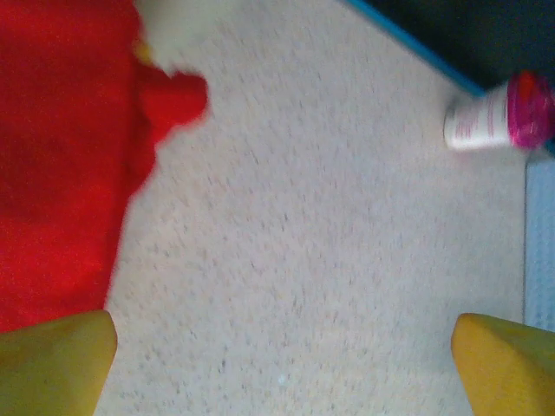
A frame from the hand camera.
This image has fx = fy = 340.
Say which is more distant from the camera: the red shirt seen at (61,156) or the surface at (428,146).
surface at (428,146)
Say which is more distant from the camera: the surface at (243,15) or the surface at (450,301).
surface at (450,301)
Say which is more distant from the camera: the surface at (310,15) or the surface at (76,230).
surface at (310,15)
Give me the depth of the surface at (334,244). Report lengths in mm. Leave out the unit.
359
